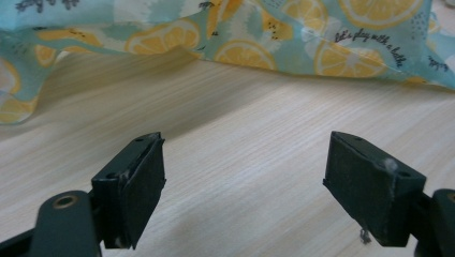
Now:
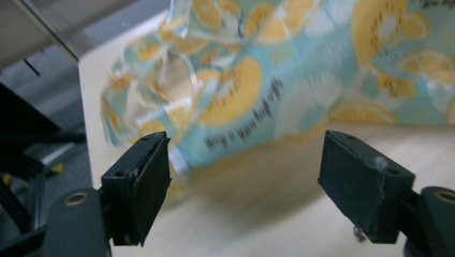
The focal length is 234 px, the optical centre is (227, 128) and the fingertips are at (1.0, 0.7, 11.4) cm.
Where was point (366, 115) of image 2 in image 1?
[250, 56]
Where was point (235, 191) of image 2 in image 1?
[100, 119]
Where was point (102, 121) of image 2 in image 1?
out of view
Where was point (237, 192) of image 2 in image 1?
[102, 120]
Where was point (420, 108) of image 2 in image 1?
[294, 52]
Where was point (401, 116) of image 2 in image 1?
[279, 59]
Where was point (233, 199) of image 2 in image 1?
[97, 127]
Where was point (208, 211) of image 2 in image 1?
[66, 137]
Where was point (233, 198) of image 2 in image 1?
[97, 126]
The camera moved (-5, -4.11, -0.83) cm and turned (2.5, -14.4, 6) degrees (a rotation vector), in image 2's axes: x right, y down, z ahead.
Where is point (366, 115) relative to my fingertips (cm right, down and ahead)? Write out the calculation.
Match in image 1: (250, 56)
Lens distortion: small
With the camera's turn undone = (250, 56) rotated by (-2.5, 14.4, -6) degrees = (304, 58)
Parallax in x = 304 − 366 = -62 px
Pixels from centre = 304 − 227 = 77 px
Depth = (focal length × move right − pixels from centre × move ahead) / parallax = (234 × (-5) − 77 × (-0.83)) / (-62) = (-1170 − (-63.91)) / (-62) = -1106.09 / (-62) = 17.8 cm
Right of the camera = (x − centre x) × depth / focal length = (366 − 227) × 17.8 / 234 = 10.6 cm
Down from the camera = (y − centre y) × depth / focal length = (115 − 128) × 17.8 / 234 = -1.0 cm
From the fingertips = (right, down, depth) − fingertips = (10.6, -1.0, 17.8) − (1.0, 0.7, 11.4) = (9.6, -1.7, 6.4) cm
Would the fingertips close on that exact spot? no
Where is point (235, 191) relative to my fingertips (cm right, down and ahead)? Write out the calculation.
Match in image 1: (100, 119)
Lens distortion: small
With the camera's turn undone = (100, 119) rotated by (-2.5, 14.4, -6) degrees = (168, 139)
Parallax in x = 168 − 235 = -67 px
Pixels from centre = 168 − 227 = -59 px
Depth = (focal length × move right − pixels from centre × move ahead) / parallax = (234 × (-5) − (-59) × (-0.83)) / (-67) = (-1170 − 48.97) / (-67) = -1218.97 / (-67) = 18.2 cm
Right of the camera = (x − centre x) × depth / focal length = (235 − 227) × 18.2 / 234 = 0.6 cm
Down from the camera = (y − centre y) × depth / focal length = (191 − 128) × 18.2 / 234 = 4.9 cm
From the fingertips = (right, down, depth) − fingertips = (0.6, 4.9, 18.2) − (1.0, 0.7, 11.4) = (-0.4, 4.2, 6.8) cm
Would the fingertips close on that exact spot? no
